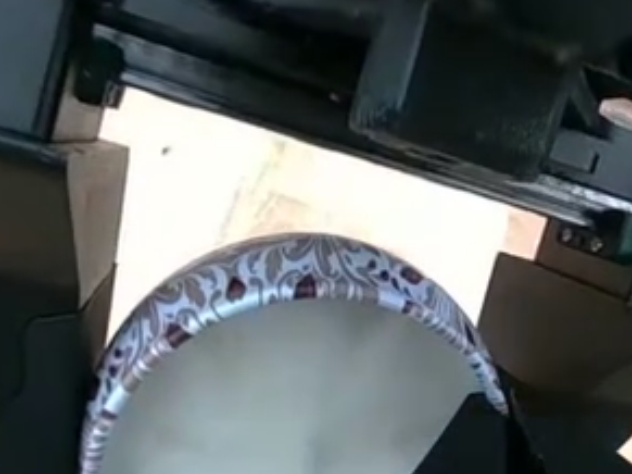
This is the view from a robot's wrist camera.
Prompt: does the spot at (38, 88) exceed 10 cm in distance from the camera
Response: Nope.

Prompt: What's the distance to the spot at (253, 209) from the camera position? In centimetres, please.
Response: I'd say 39.7 cm.

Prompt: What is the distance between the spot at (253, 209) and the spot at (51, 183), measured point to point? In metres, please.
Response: Approximately 0.320 m.

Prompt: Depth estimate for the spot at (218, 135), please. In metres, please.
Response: About 0.420 m from the camera.

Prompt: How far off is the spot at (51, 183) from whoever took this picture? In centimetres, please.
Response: Roughly 7.7 cm.

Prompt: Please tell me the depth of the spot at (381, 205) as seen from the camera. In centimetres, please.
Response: About 41.4 cm from the camera.

